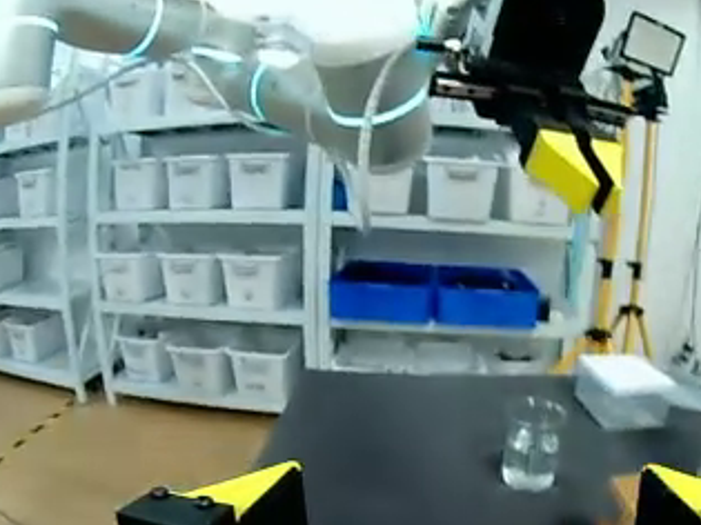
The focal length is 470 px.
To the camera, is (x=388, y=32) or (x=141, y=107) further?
(x=141, y=107)

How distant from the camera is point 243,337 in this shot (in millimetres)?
2287

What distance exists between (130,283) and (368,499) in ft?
6.437

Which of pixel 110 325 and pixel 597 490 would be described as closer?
pixel 597 490

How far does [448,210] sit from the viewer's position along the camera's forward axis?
5.781ft

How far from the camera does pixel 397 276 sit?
7.359 ft

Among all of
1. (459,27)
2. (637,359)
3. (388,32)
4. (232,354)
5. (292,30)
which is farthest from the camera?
(232,354)

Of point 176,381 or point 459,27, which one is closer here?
point 459,27

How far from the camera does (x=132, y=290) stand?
2.072m

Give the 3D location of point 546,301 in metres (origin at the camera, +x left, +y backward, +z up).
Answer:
(-0.844, -1.906, -0.164)

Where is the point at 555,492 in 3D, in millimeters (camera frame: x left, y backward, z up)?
(-202, -410, -240)

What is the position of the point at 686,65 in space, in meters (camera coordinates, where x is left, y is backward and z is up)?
(-1.811, -2.009, 1.207)

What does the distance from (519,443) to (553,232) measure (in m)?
1.481

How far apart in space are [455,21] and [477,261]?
212.4cm

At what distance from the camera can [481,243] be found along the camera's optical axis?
233.6 centimetres

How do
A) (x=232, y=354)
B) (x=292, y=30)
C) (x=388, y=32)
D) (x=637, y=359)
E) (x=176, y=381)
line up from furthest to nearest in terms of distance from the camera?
(x=176, y=381), (x=232, y=354), (x=292, y=30), (x=637, y=359), (x=388, y=32)

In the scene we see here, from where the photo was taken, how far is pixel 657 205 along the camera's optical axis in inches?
84.29

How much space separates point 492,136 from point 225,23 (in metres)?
1.699

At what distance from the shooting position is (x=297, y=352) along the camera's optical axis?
83.77 inches

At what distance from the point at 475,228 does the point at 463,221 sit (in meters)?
0.052

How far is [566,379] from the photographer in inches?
27.95

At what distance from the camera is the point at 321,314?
1958 millimetres

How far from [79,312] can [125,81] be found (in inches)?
51.30
